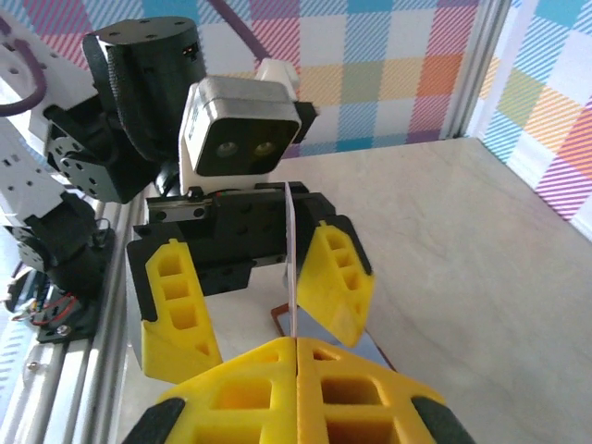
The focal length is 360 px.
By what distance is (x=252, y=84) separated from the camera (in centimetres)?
15.7

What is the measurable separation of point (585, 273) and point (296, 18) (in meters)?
0.62

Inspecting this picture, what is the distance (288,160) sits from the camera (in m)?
0.76

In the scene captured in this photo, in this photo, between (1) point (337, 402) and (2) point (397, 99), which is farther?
(2) point (397, 99)

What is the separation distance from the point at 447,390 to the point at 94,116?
1.473 feet

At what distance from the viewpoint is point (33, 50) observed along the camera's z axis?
0.28 m

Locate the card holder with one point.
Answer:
(310, 326)

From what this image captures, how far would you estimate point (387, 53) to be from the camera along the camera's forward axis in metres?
0.72

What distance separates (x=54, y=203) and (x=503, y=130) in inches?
31.12

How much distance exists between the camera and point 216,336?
47.0cm

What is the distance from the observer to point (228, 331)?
0.47 metres

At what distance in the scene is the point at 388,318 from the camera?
483 millimetres

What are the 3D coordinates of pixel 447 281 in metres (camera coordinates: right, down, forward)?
(0.225, 0.085, 0.525)

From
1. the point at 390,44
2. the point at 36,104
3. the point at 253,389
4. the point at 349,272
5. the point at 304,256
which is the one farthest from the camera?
the point at 390,44

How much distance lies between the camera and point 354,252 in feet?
0.67

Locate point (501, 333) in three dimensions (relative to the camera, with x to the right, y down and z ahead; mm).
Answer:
(271, 142, 464)

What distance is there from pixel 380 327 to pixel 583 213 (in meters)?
0.40

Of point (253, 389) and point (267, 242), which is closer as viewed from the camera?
point (253, 389)
